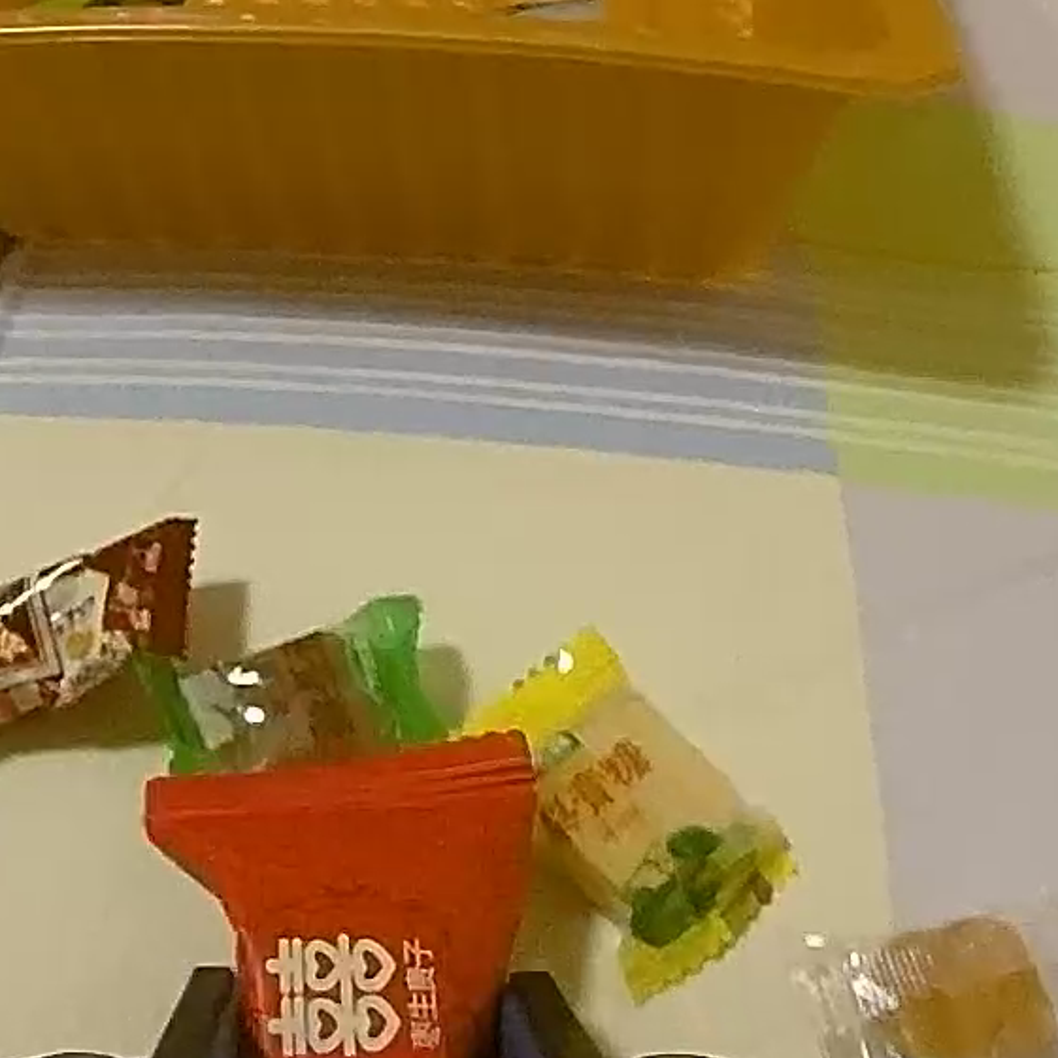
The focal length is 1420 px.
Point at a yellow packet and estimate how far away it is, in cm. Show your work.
Pixel: (645, 834)
Endpoints: (556, 654), (727, 951)
Span in the image = √((727 - 556)² + (951 - 654)²) = 343 px
True span ≈ 4.6 cm
Distance = focal length · true span / span in the image = 1420 · 4.6 / 343 = 19.0 cm
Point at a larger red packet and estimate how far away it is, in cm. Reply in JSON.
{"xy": [353, 983], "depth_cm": 13.2}
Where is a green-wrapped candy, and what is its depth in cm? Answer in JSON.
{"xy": [295, 685], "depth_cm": 19.1}
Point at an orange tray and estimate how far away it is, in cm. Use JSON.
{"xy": [334, 155], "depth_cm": 25.2}
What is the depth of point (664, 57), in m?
0.207
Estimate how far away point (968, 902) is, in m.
0.180
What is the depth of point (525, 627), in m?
0.215
